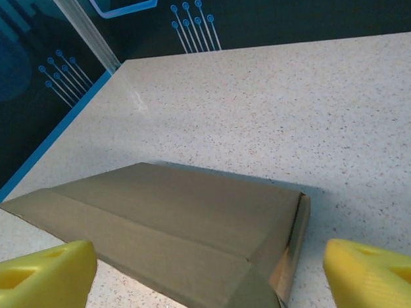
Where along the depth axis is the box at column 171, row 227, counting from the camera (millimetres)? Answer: 220 millimetres or so.
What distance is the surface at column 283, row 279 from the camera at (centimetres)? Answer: Maybe 27.2 centimetres.
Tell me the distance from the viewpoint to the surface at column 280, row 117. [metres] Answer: Close to 0.458 metres.
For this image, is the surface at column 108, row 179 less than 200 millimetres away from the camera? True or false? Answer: False
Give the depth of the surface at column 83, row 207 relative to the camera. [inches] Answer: It's roughly 10.2 inches from the lens.
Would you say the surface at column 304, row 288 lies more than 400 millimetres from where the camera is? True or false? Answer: False
